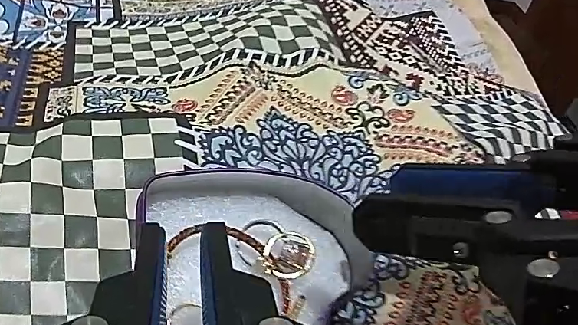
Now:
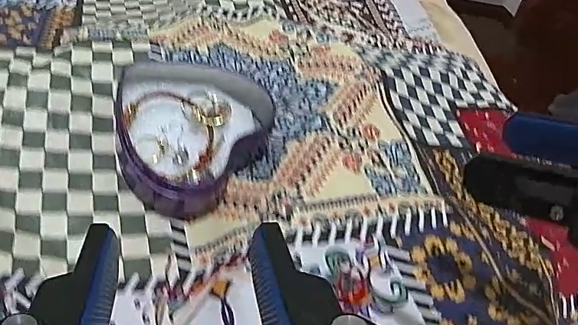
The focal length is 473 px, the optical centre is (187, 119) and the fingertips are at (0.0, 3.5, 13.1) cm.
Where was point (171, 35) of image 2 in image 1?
[204, 102]
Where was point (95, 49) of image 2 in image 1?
[96, 132]
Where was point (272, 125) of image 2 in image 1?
[361, 259]
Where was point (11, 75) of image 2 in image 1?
out of view
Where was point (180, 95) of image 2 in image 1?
[234, 225]
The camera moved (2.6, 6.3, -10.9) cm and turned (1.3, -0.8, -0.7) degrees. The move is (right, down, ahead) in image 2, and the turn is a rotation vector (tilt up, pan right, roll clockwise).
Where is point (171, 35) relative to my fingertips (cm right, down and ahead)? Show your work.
In image 1: (204, 102)
Lens distortion: small
With the camera's turn undone = (204, 102) rotated by (-1.3, 0.8, 0.7) degrees = (211, 113)
Shift in y = 113 - 35 = 78 px
Pixels from centre = 113 - 119 = -6 px
Depth = (focal length * move down - pixels from centre * move ahead) / shift = (473 * 6.3 - (-6) * (-10.9)) / 78 = (2979.9 - 65.4) / 78 = 2914.5 / 78 = 37.4 cm
Right of the camera = (x - centre x) * depth / focal length = (171 - 187) * 37.4 / 473 = -1.3 cm
Down from the camera = (y - centre y) * depth / focal length = (35 - 119) * 37.4 / 473 = -6.6 cm
From the fingertips = (right, down, depth) - fingertips = (-1.3, -6.6, 37.4) - (0.0, 3.5, 13.1) = (-1.3, -10.1, 24.3) cm
Between the fingers? no
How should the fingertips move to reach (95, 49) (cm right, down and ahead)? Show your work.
In image 1: (96, 132)
Lens distortion: small
With the camera's turn undone = (96, 132) rotated by (-1.3, 0.8, 0.7) degrees = (103, 142)
Shift in y = 142 - 49 = 93 px
Pixels from centre = 142 - 119 = 23 px
Depth = (focal length * move down - pixels from centre * move ahead) / shift = (473 * 6.3 - 23 * (-10.9)) / 93 = (2979.9 - (-250.7)) / 93 = 3230.6 / 93 = 34.7 cm
Right of the camera ≈ -6.9 cm
Down from the camera ≈ -5.3 cm
From the fingertips = (right, down, depth) - fingertips = (-6.9, -5.3, 34.7) - (0.0, 3.5, 13.1) = (-6.9, -8.8, 21.6) cm
Between the fingers? no
